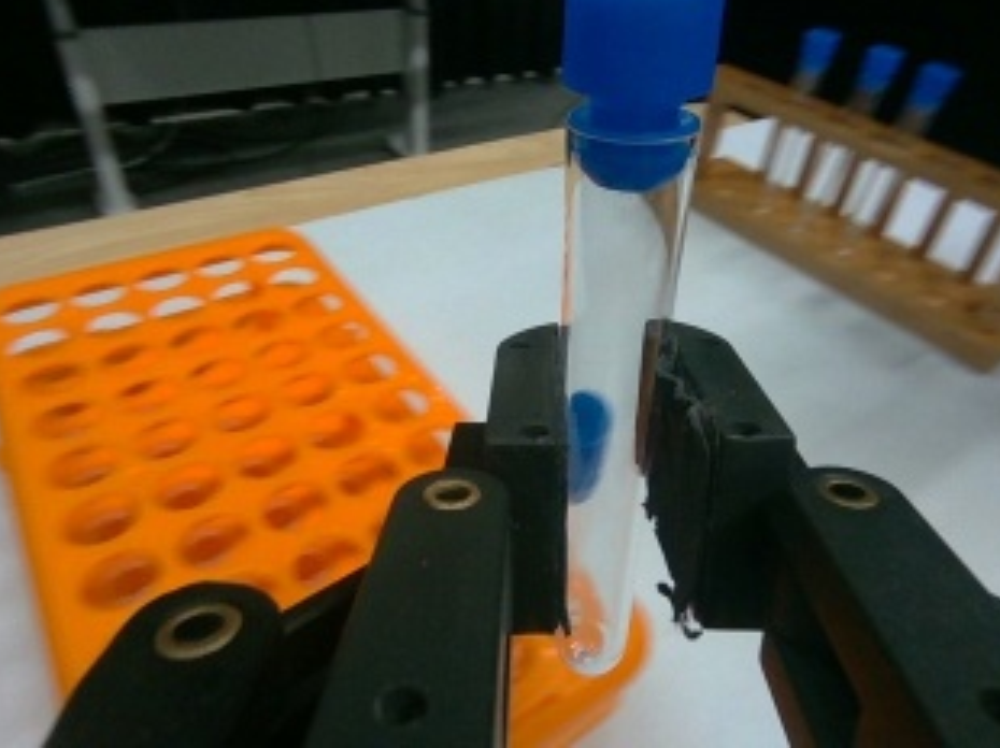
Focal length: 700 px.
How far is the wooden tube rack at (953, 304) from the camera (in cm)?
37.1
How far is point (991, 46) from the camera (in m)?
0.98
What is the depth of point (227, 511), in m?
0.19
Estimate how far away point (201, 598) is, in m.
0.06
